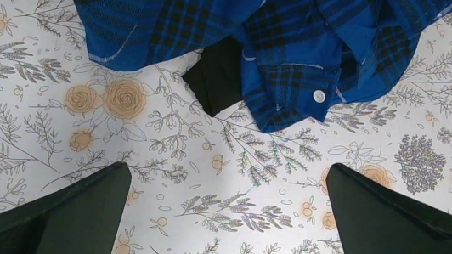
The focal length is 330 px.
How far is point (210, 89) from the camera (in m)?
0.316
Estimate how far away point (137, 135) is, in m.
0.310
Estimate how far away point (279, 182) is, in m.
0.324
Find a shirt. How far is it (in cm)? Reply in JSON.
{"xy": [327, 2], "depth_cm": 22.8}
